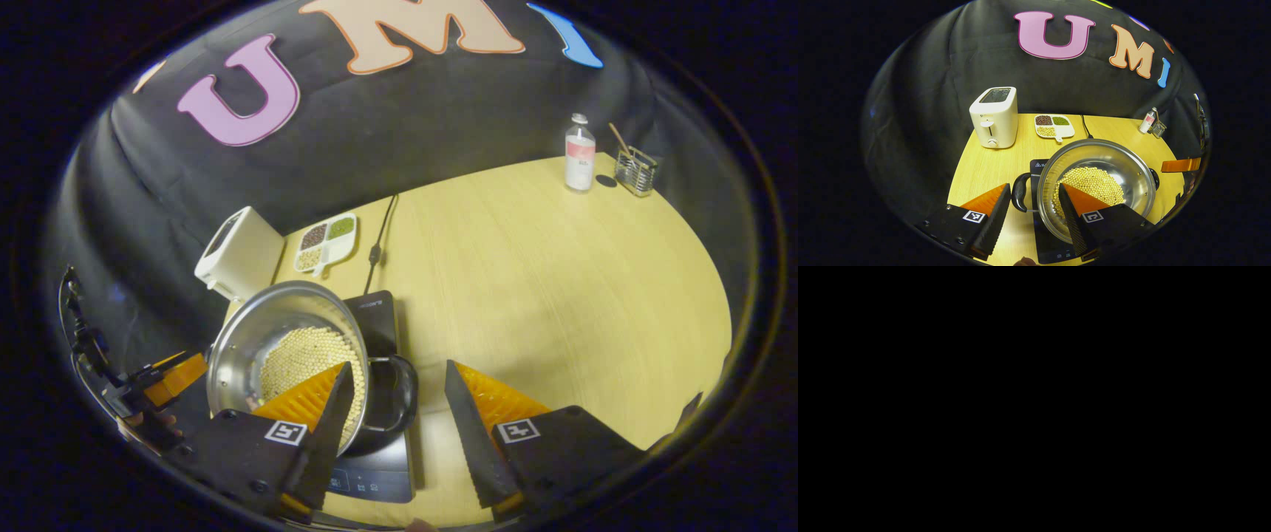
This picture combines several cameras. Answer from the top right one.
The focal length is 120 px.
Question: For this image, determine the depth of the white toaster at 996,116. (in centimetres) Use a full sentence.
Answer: The camera sees the white toaster at 996,116 at a depth of 28.2 cm.

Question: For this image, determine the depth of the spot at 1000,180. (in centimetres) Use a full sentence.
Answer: The camera sees the spot at 1000,180 at a depth of 28.5 cm.

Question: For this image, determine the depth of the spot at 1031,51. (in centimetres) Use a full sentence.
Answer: The camera sees the spot at 1031,51 at a depth of 33.3 cm.

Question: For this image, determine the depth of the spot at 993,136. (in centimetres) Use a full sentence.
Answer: The camera sees the spot at 993,136 at a depth of 32.6 cm.

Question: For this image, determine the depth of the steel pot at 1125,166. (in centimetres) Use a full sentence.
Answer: The camera sees the steel pot at 1125,166 at a depth of 19.4 cm.

